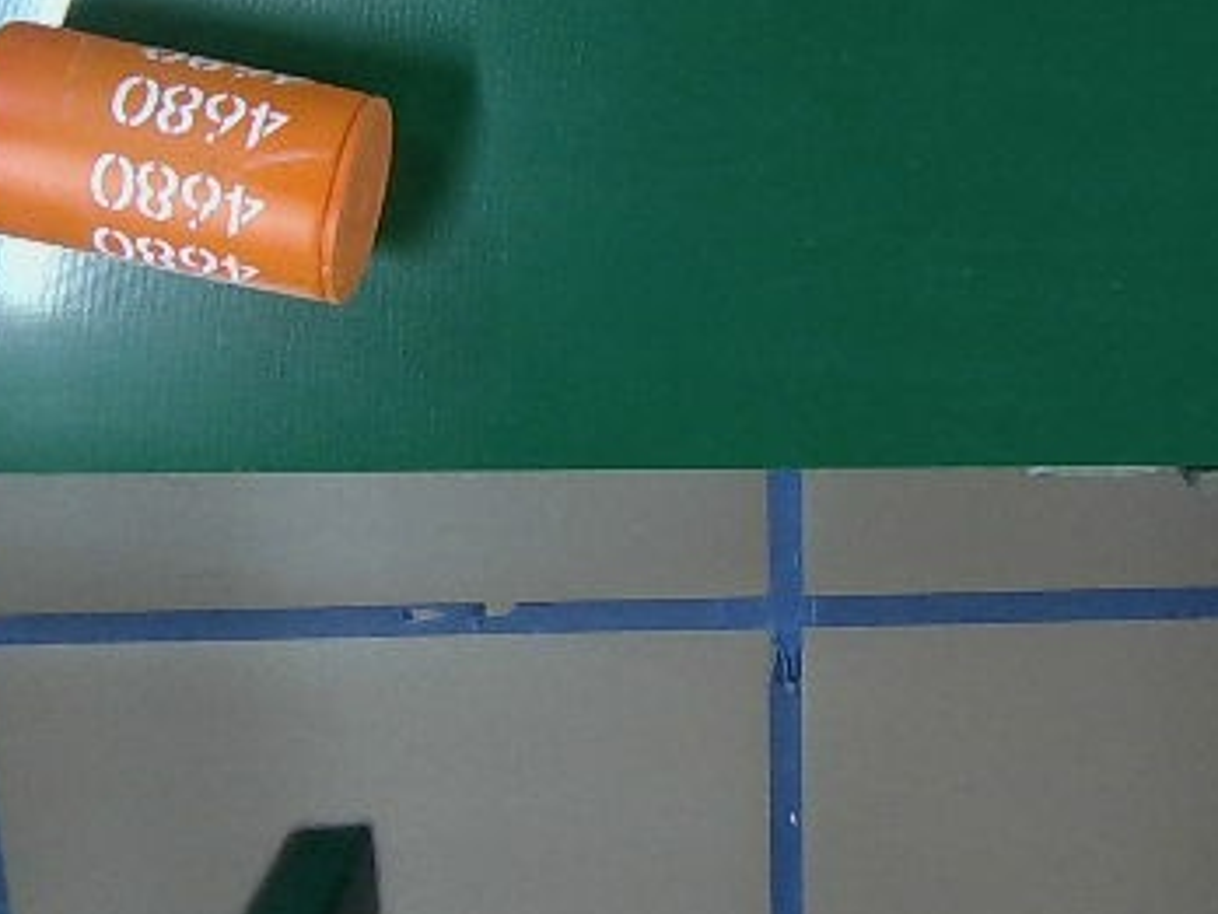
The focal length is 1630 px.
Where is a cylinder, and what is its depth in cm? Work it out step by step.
Position in the image: (187, 162)
Edges: (146, 262), (190, 57)
Size in the image = √((190 - 146)² + (262 - 57)²) = 210 px
Physical size ≈ 4.6 cm
Distance from the camera = focal length · physical size / size in the image = 1630 · 4.6 / 210 = 35.7 cm
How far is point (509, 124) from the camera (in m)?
0.370
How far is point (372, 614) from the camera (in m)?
0.479
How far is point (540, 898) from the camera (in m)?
0.505
